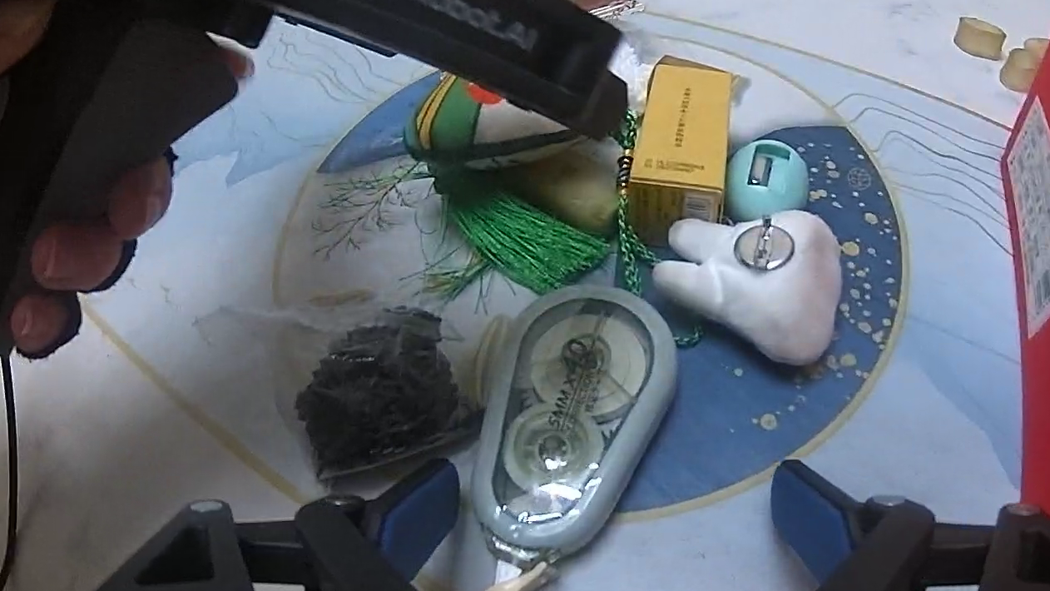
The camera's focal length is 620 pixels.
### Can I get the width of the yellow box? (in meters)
0.031 m

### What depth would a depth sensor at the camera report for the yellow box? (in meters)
0.199 m

